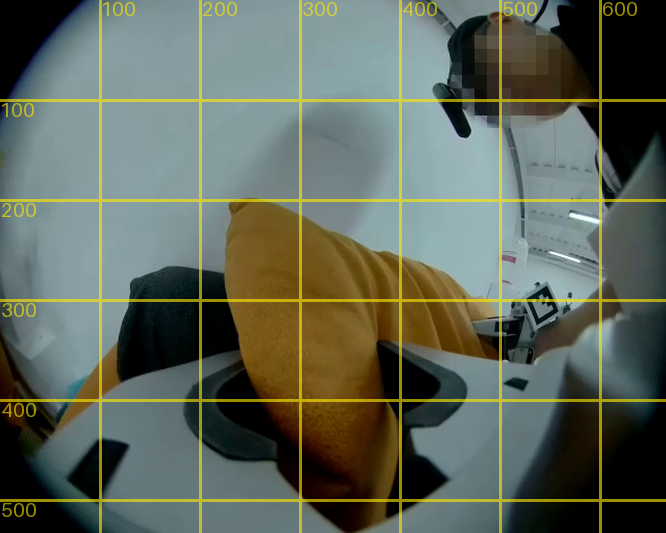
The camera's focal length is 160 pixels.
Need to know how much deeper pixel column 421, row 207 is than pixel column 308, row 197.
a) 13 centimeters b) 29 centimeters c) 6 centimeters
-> a)
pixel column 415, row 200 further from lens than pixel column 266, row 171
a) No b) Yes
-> b)
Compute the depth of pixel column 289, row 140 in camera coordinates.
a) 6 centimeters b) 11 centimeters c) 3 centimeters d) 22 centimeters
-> d)
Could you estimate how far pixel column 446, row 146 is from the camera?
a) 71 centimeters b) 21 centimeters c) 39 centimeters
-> c)
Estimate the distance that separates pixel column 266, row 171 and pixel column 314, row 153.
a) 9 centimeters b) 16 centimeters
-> a)
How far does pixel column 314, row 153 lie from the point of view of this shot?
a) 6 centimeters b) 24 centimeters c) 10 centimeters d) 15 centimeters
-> b)
